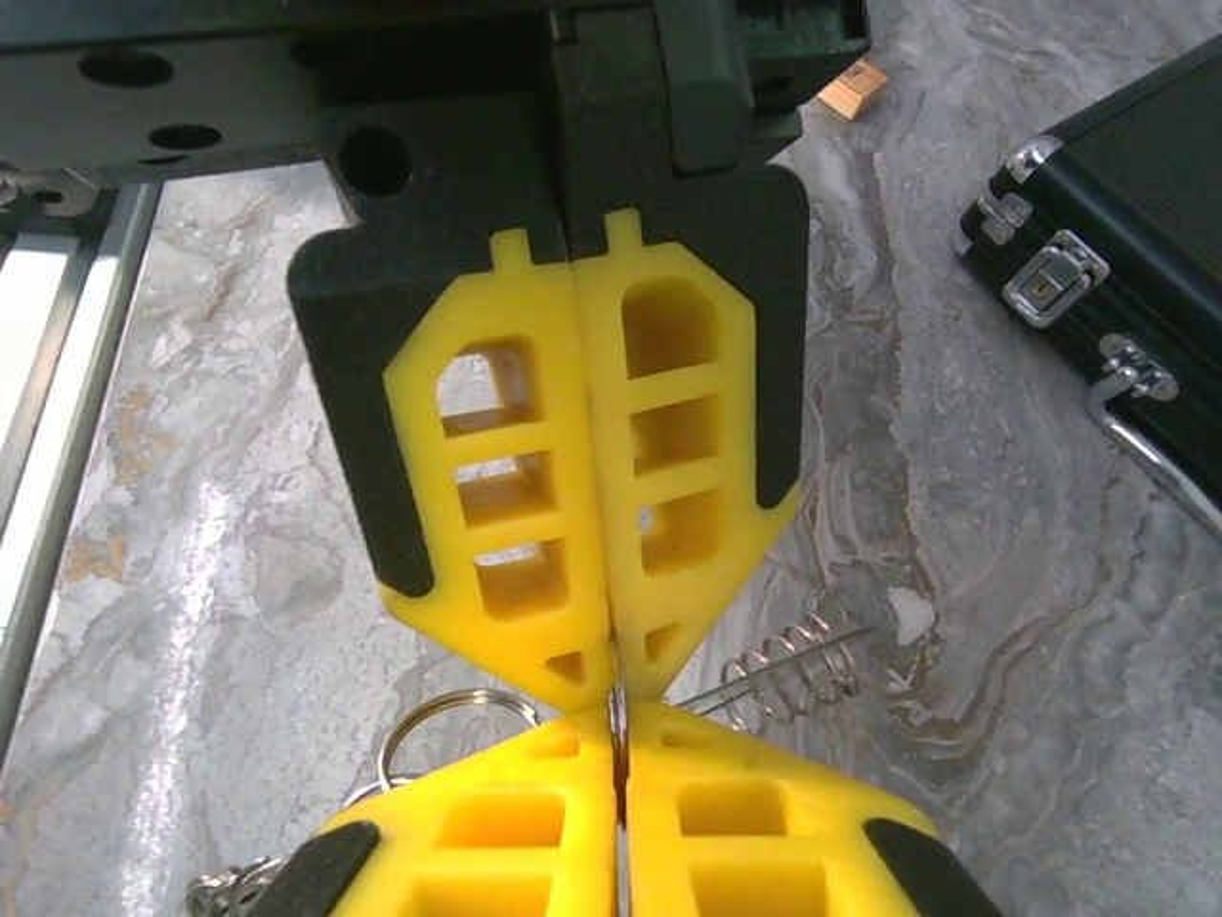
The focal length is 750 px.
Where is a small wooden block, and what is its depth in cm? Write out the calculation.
Position in the image: (850, 94)
Edges: (835, 108), (876, 68)
Span in pixels = √((876 - 835)² + (108 - 68)²) = 57 px
Physical span ≈ 3.2 cm
Distance = focal length × physical span / span in pixels = 750 × 3.2 / 57 = 42.1 cm
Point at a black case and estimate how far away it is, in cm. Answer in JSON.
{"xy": [1093, 234], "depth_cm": 30.0}
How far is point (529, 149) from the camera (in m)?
0.070
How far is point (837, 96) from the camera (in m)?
0.397
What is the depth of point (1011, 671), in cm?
27.2
